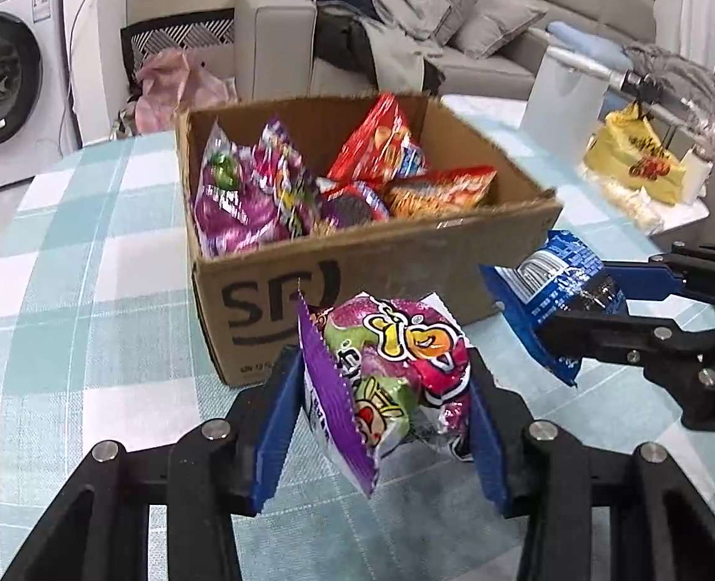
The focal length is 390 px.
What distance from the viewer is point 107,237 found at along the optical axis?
353 mm

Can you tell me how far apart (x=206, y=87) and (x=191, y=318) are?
1.950 m

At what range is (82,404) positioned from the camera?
0.231m

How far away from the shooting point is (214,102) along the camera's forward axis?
5.687 feet

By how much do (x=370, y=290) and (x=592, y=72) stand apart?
31.24 inches

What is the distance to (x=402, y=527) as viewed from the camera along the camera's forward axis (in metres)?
0.210

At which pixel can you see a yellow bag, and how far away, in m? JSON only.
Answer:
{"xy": [642, 156], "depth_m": 0.784}

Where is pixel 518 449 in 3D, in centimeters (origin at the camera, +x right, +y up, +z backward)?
(3.5, -3.6, -7.6)

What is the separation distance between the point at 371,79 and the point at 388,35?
21.6 centimetres

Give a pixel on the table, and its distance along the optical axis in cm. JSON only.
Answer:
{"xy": [75, 301], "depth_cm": 29.2}

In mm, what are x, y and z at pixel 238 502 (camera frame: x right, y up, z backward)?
(-25, -44, -69)

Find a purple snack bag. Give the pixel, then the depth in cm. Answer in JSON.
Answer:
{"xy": [390, 371], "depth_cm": 10.9}

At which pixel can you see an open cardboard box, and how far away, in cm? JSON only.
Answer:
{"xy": [390, 270], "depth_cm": 22.1}

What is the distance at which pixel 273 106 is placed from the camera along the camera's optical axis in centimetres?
30.7

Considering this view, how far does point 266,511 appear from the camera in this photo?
0.209m

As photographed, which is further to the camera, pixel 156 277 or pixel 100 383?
pixel 156 277

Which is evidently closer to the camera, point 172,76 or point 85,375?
point 85,375

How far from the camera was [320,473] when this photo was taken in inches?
9.10

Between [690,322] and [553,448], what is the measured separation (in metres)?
0.470

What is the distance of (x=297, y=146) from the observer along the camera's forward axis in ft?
1.138

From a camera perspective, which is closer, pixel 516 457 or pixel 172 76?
pixel 516 457
